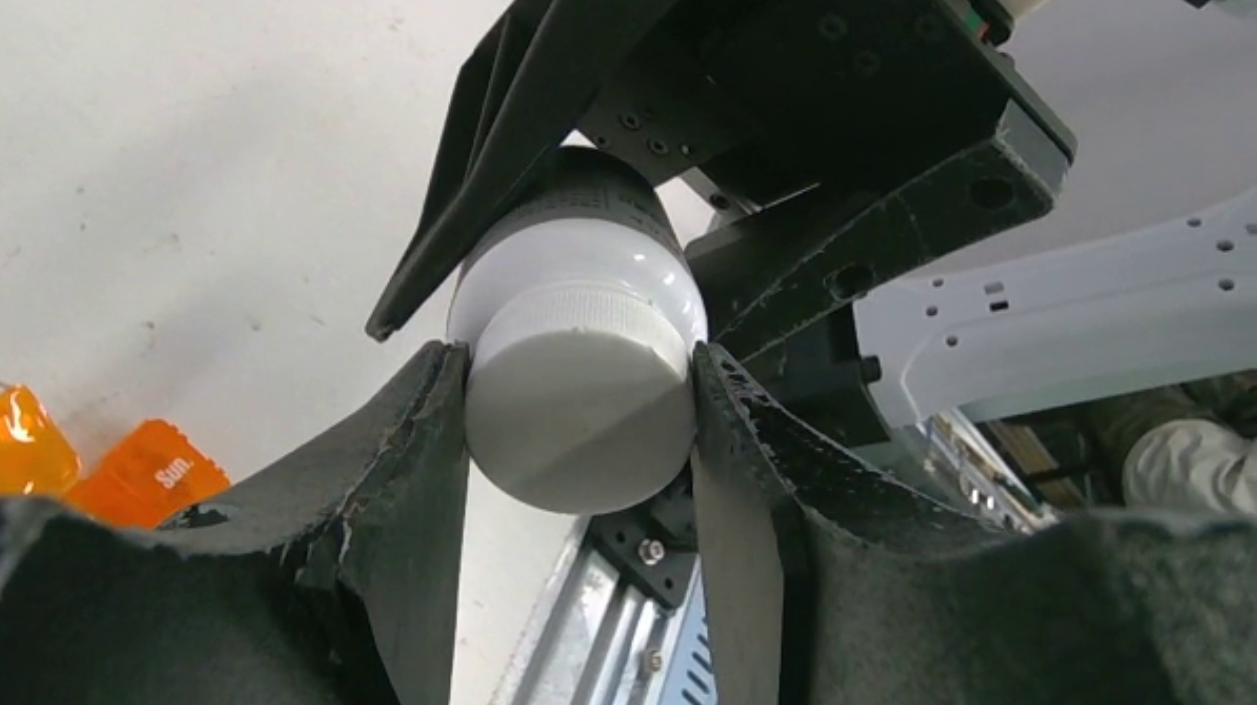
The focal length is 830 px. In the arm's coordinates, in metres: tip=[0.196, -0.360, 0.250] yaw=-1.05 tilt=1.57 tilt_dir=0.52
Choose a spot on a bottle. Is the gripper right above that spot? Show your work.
Bottle: at (575, 312)
Spot straight below the gripper: (584, 358)
Offset right in the image ≈ -0.015 m
Offset up in the image ≈ -0.005 m, ignoring height (the point only appears above the landing spot because of the viewpoint)
Image right, in the arm's axes = (cos(yaw), sin(yaw)) = (cos(-1.05), sin(-1.05)) = (0.498, -0.867)
Image up, in the arm's axes = (-sin(yaw), cos(yaw)) = (0.867, 0.498)
Move = offset right · image right + offset up · image up = -0.015 · (0.498, -0.867) + (-0.005) · (0.867, 0.498) = (-0.012, 0.011) m
Goal = tip + move = (0.196, -0.360) + (-0.012, 0.011) = (0.184, -0.349) m
Distance to move = √((-0.012)² + 0.011²) = 0.016 m
Lined up (within 0.02 m)? 0.016 < 0.02, so yes
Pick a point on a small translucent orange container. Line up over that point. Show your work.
Small translucent orange container: at (9, 451)
Spot straight below the gripper: (584, 358)
Offset right in the image ≈ -0.066 m
Offset up in the image ≈ 0.030 m, ignoring height (the point only appears below the landing spot because of the viewpoint)
Image right, in the arm's axes = (cos(yaw), sin(yaw)) = (cos(-1.05), sin(-1.05)) = (0.498, -0.867)
Image up, in the arm's axes = (-sin(yaw), cos(yaw)) = (0.867, 0.498)
Move = offset right · image right + offset up · image up = -0.066 · (0.498, -0.867) + 0.030 · (0.867, 0.498) = (-0.007, 0.072) m
Goal = tip + move = (0.196, -0.360) + (-0.007, 0.072) = (0.189, -0.288) m
Distance to move = √((-0.007)² + 0.072²) = 0.072 m
Lined up to begin with (within 0.02 m)? 0.072 ≥ 0.02, so no
